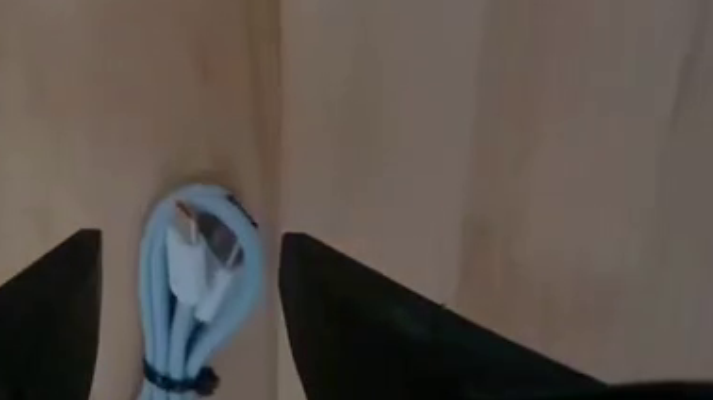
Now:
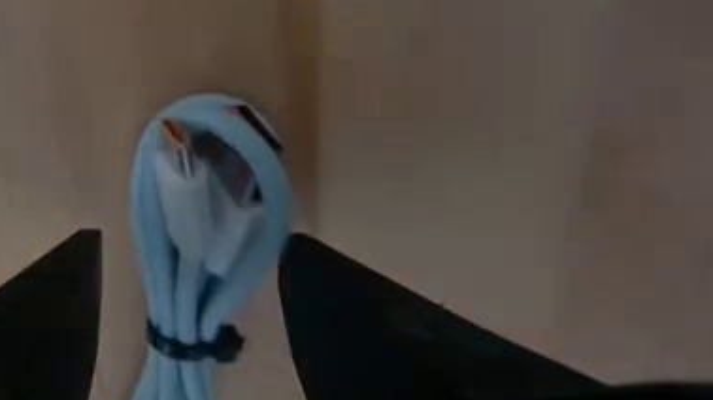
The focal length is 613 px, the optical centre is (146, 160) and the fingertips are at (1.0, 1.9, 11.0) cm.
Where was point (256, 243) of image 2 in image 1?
[236, 296]
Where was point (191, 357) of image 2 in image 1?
[178, 390]
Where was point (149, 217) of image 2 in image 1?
[155, 272]
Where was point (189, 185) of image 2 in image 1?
[191, 249]
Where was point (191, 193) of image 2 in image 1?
[192, 256]
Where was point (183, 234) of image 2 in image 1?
[183, 289]
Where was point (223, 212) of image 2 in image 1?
[213, 272]
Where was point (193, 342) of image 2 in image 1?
[180, 379]
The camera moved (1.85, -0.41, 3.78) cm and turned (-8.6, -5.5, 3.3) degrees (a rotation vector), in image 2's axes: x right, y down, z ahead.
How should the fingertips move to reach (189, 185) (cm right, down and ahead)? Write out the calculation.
In image 1: (191, 249)
Lens distortion: small
With the camera's turn undone = (191, 249) rotated by (8.6, 5.5, -3.3) degrees = (253, 152)
Parallax in x = 253 - 189 = 64 px
Pixels from centre = 253 - 146 = 107 px
Depth = (focal length * move right - pixels from centre * move ahead) / parallax = (613 * 1.85 - 107 * 3.78) / 64 = (1134.05 - 404.46) / 64 = 729.59 / 64 = 11.4 cm
Right of the camera = (x - centre x) * depth / focal length = (189 - 146) * 11.4 / 613 = 0.8 cm
Down from the camera = (y - centre y) * depth / focal length = (185 - 160) * 11.4 / 613 = 0.5 cm
Offset = (right, down, depth) - fingertips = (0.8, 0.5, 11.4) - (1.0, 1.9, 11.0) = (-0.2, -1.4, 0.4) cm
If I closed now, would that point be between the fingertips? maybe
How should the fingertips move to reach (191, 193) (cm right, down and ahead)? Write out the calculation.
In image 1: (192, 256)
Lens distortion: small
With the camera's turn undone = (192, 256) rotated by (8.6, 5.5, -3.3) degrees = (254, 159)
Parallax in x = 254 - 191 = 63 px
Pixels from centre = 254 - 146 = 108 px
Depth = (focal length * move right - pixels from centre * move ahead) / parallax = (613 * 1.85 - 108 * 3.78) / 63 = (1134.05 - 408.24) / 63 = 725.81 / 63 = 11.5 cm
Right of the camera = (x - centre x) * depth / focal length = (191 - 146) * 11.5 / 613 = 0.8 cm
Down from the camera = (y - centre y) * depth / focal length = (193 - 160) * 11.5 / 613 = 0.6 cm
Offset = (right, down, depth) - fingertips = (0.8, 0.6, 11.5) - (1.0, 1.9, 11.0) = (-0.2, -1.3, 0.5) cm
If I closed now, would that point be between the fingertips? maybe
